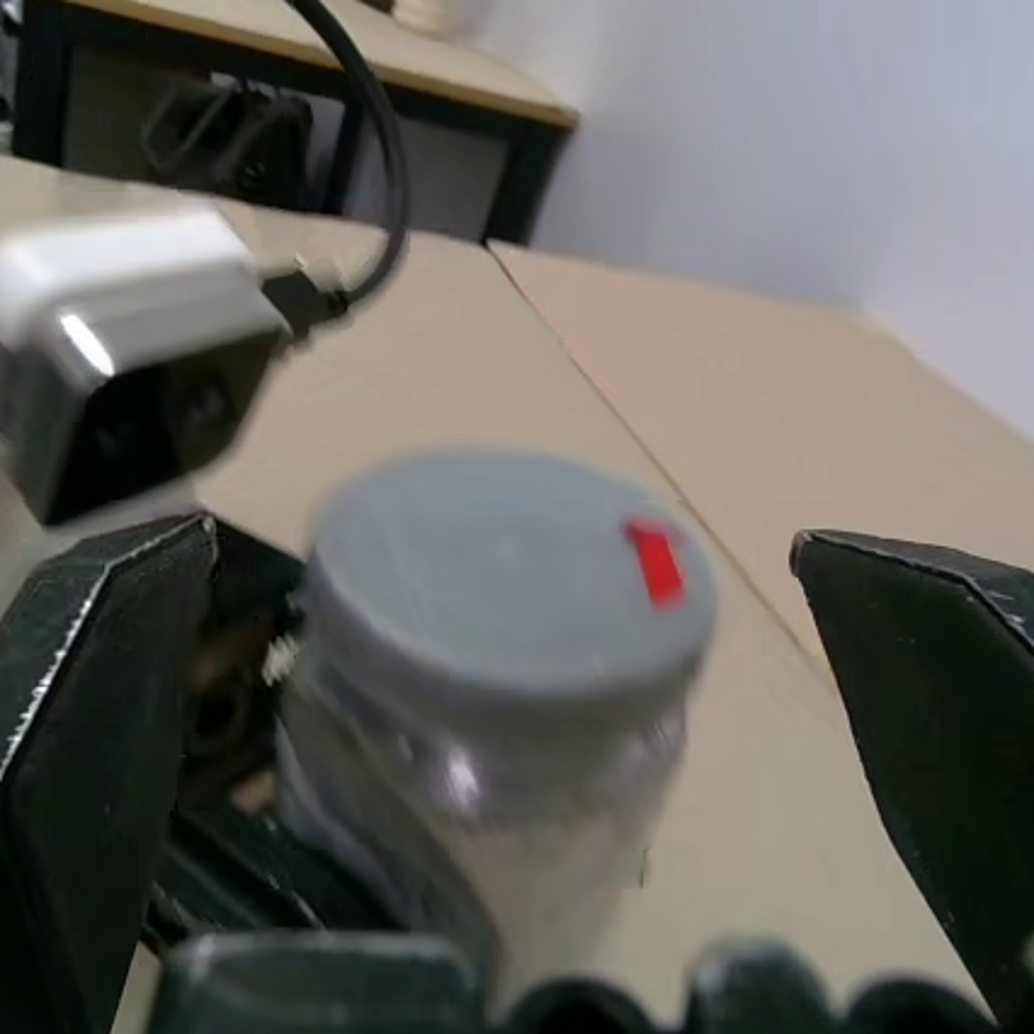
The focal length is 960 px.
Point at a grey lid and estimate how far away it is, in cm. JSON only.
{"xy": [479, 595], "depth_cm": 10.5}
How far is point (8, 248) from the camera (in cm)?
13.9
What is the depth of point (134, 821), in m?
0.077
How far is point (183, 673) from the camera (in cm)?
9.4
